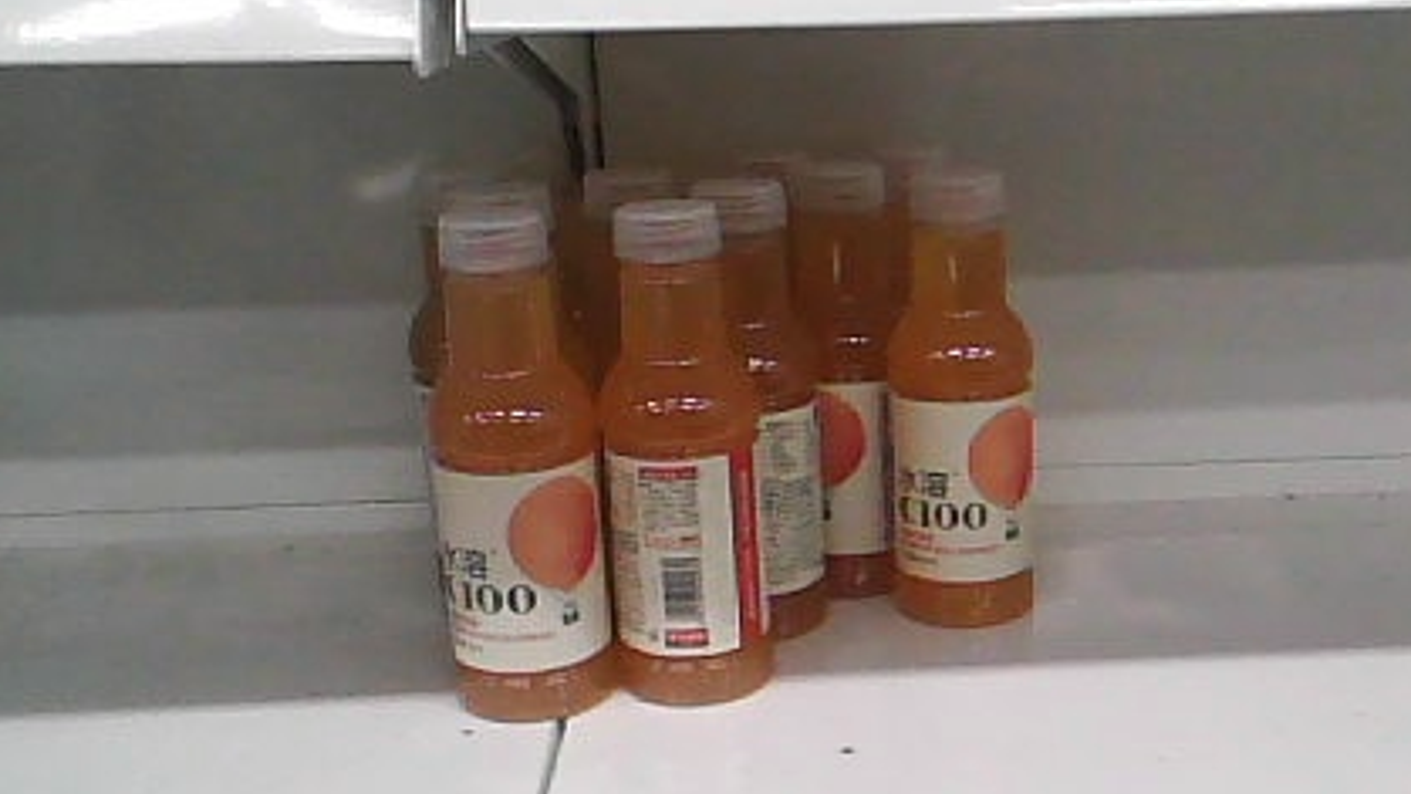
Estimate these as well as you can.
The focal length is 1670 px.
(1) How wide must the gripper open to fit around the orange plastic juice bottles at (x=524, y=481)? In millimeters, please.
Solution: 63
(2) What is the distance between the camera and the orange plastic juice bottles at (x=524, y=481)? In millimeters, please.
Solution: 630
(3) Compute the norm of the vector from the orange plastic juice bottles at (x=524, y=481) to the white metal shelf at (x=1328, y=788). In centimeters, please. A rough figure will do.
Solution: 32
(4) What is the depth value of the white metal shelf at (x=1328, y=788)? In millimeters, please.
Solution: 605
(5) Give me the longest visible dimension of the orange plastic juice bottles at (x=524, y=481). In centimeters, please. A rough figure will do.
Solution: 20
